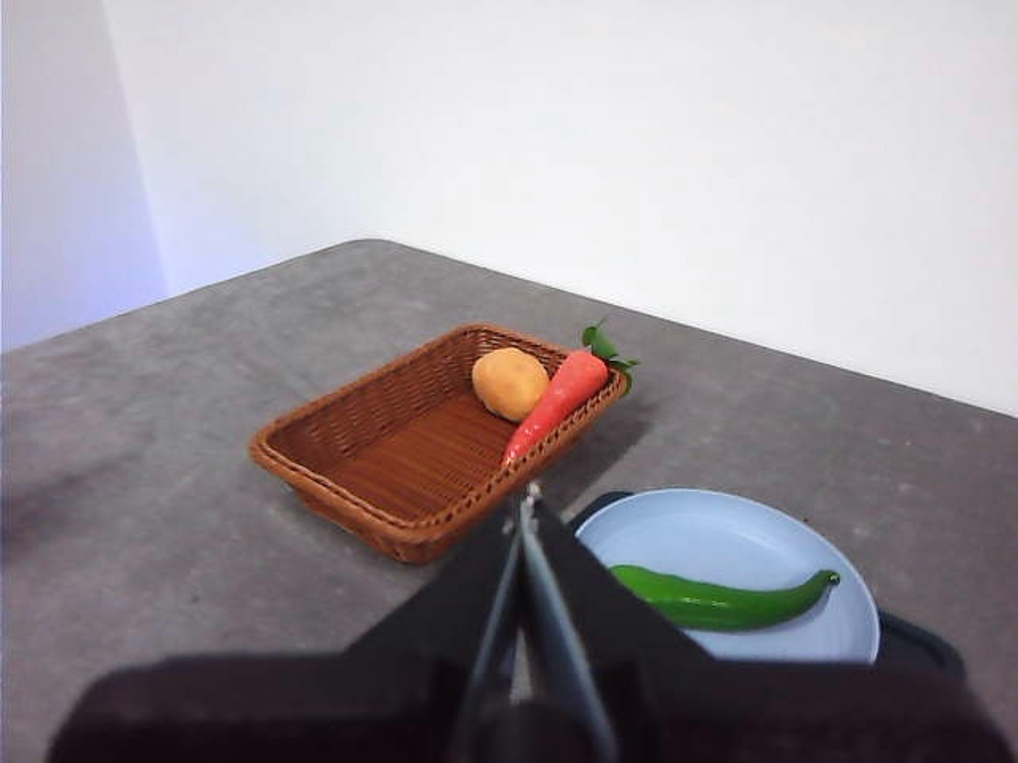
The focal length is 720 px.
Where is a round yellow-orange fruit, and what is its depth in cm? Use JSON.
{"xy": [509, 383], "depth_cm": 62.9}
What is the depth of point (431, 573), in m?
0.511
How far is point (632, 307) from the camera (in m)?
0.908
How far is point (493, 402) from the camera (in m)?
0.644
